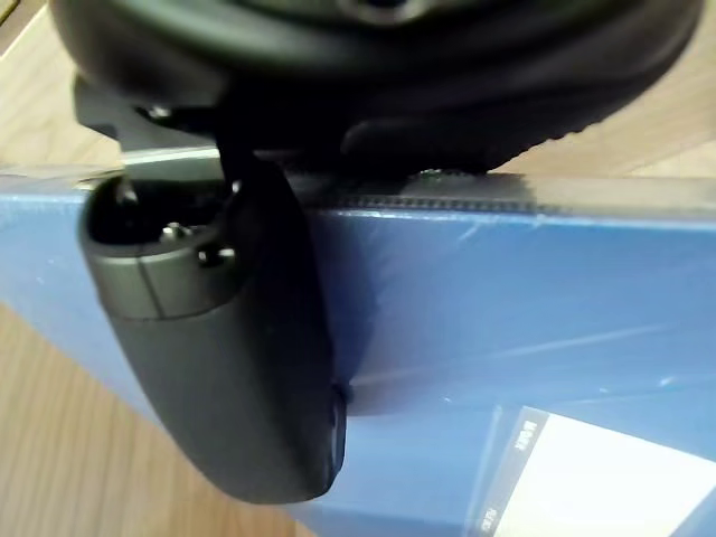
Input: How far does the white label at (604, 471) sit from the spot at (675, 449)?
(1) 2.0 centimeters
(2) 4.3 centimeters
Output: (1) 2.0 centimeters
Input: Can you tell how far the spot at (467, 237) is from the camera?
(1) 6.2 centimeters
(2) 2.9 centimeters
(3) 0.6 centimeters
(4) 1.3 centimeters
Output: (1) 6.2 centimeters
Input: Is the distance from the camera to the spot at (338, 408) smaller than the distance from the camera to the spot at (544, 275)?
(1) No
(2) Yes
Output: (1) No
Input: Say the depth of the white label at (604, 471).
(1) 9.7 centimeters
(2) 6.6 centimeters
(3) 14.4 centimeters
(4) 4.5 centimeters
Output: (1) 9.7 centimeters
Input: Compute the depth of the spot at (675, 449) in camera coordinates.
(1) 8.5 centimeters
(2) 4.1 centimeters
Output: (1) 8.5 centimeters
Input: More than 4 centimeters between the camera and the spot at (656, 377)?
(1) No
(2) Yes
Output: (2) Yes
Input: Please report the distance between the lens and the spot at (33, 251).
(1) 4.9 centimeters
(2) 10.0 centimeters
Output: (2) 10.0 centimeters
